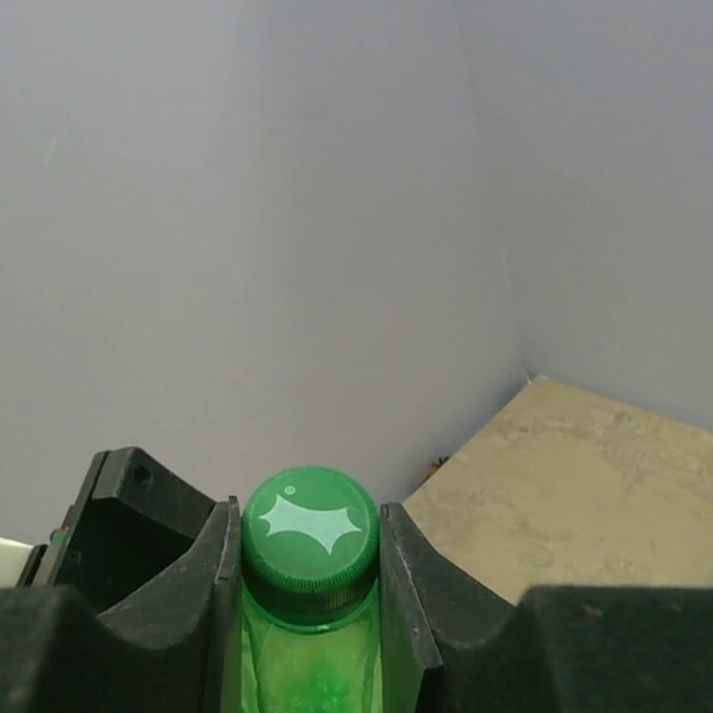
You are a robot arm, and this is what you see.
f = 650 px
**How far are the tips of the gripper jaws from the green bottle, in inches?**
1.1 in.

